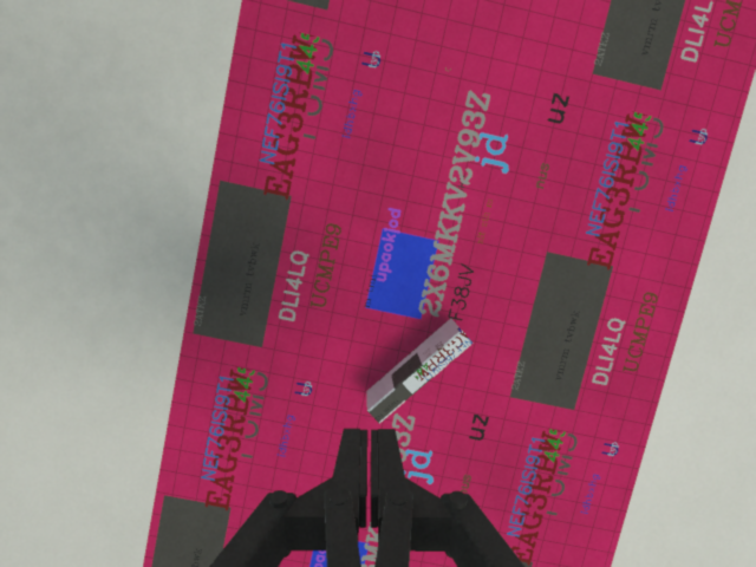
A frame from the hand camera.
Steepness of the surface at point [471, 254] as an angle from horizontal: 0 deg
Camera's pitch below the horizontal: 82 deg
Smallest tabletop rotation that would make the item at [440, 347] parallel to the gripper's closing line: 42 deg
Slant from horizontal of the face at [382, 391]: 89 deg
